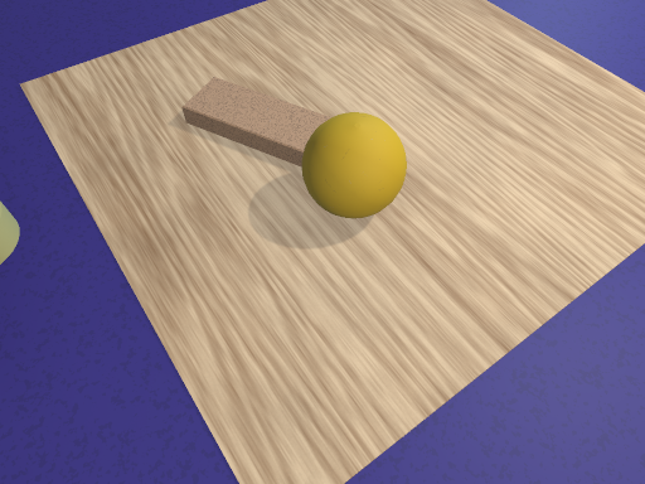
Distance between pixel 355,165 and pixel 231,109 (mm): 117 millimeters
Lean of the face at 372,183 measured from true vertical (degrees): 26°
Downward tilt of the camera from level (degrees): 54°
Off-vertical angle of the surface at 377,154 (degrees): 53°
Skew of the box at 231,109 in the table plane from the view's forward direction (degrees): 64°
